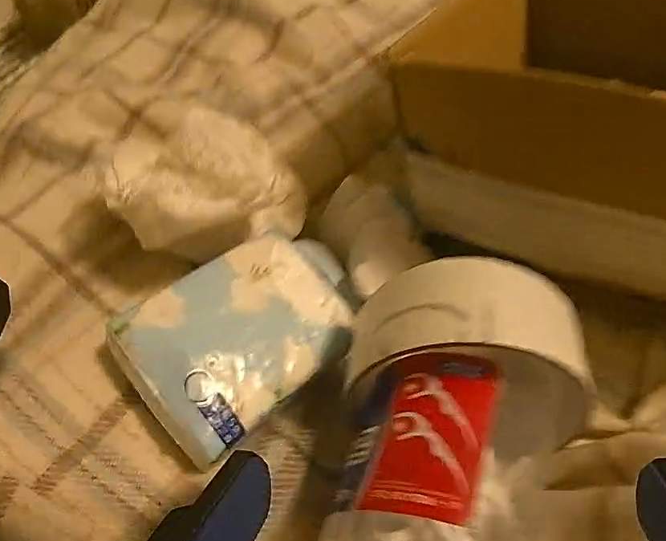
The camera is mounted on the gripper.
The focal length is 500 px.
**Is the camera more than 30 centimetres away from the cardboard box at (657, 144)? (Y/N)**
N

**Please compute the straight-line distance between pixel (656, 519) and pixel (404, 307). I need it in centimeters.**
8.5

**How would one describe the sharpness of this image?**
The image is rather soft and blurry, with little fine detail visible.

**how far is it pixel (417, 72) to the cardboard box at (657, 144)
I need it in centimeters.**
8.1

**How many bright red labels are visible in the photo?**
One bright red label is visible.

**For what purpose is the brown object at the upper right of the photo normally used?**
It is a cardboard box, which is normally used for storing or transporting items.

